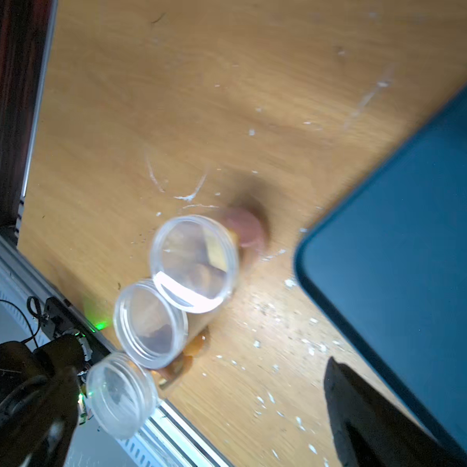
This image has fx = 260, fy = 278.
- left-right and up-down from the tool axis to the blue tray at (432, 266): 18.5cm to the right, 2.9cm down
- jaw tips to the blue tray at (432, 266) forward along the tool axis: 11.5cm
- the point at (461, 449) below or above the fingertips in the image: below
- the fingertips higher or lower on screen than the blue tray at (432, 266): lower
